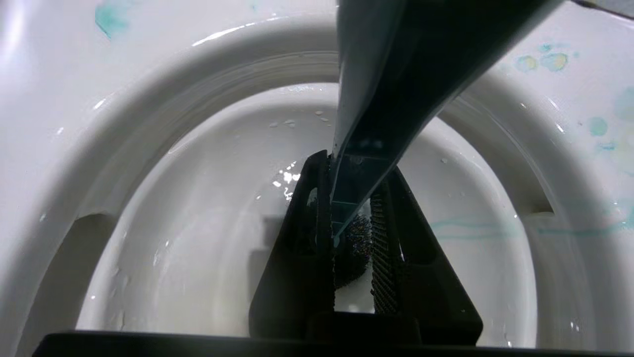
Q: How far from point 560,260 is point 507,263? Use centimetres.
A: 4.3 cm
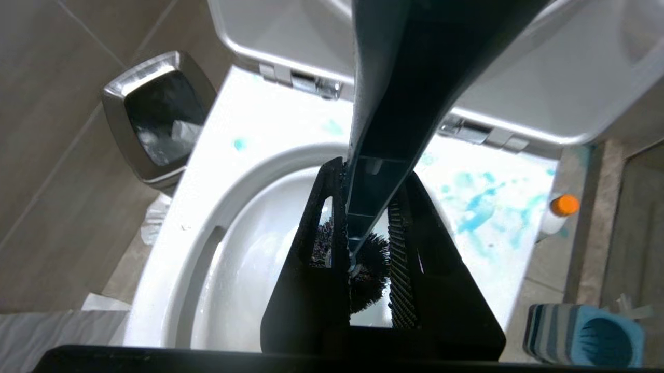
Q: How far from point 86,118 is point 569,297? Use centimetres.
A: 98.9 cm
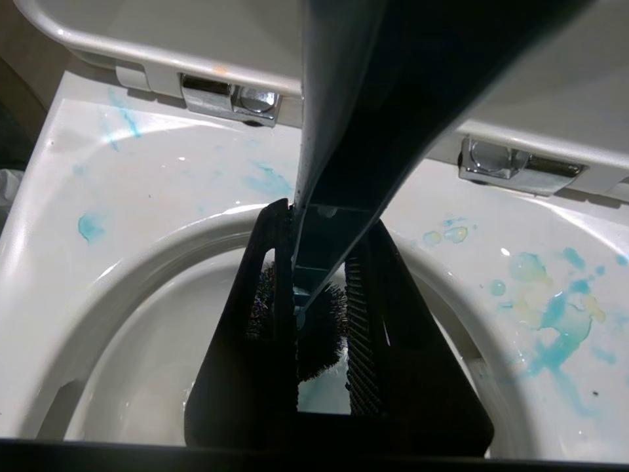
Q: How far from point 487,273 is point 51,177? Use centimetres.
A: 27.0 cm
